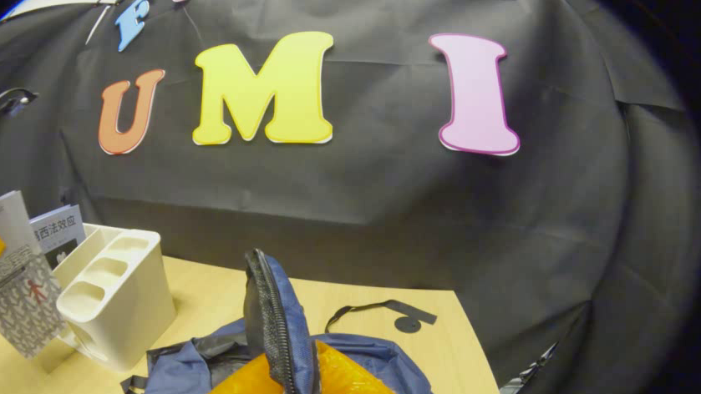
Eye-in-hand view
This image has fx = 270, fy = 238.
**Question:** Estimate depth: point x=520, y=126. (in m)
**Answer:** approx. 0.45 metres

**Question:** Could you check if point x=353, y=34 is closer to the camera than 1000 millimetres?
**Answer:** yes

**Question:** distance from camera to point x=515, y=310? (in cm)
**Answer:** approx. 52 centimetres

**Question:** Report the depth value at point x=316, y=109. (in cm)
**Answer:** approx. 54 centimetres

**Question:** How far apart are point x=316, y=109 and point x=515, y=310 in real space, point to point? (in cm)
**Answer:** approx. 72 centimetres

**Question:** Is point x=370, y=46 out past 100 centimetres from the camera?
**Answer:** no

